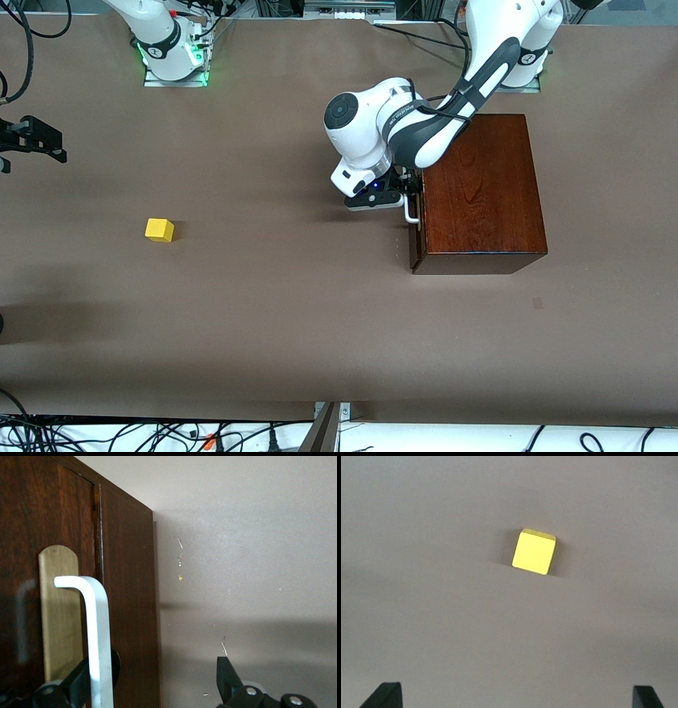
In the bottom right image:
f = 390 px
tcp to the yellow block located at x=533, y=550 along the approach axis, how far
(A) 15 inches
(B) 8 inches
(A)

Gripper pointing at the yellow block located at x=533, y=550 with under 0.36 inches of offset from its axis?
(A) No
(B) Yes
(A)

